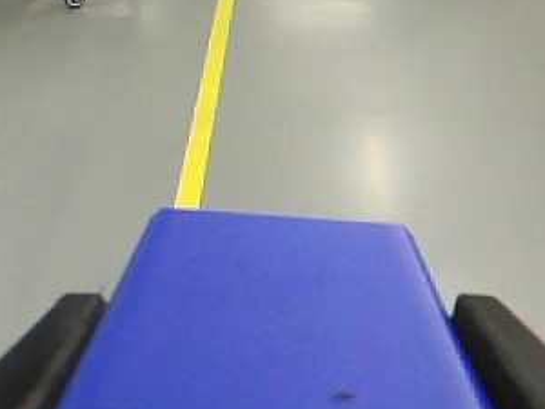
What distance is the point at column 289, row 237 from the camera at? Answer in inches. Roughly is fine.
Approx. 6 inches.
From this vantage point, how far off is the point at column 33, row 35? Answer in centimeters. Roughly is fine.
Approx. 277 centimeters.
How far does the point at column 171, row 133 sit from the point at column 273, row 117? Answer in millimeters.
Approx. 274 millimeters.
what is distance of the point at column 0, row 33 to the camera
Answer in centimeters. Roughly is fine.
Approx. 278 centimeters.
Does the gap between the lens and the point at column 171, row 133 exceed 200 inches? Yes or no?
No.
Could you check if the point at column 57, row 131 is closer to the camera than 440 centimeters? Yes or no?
Yes.
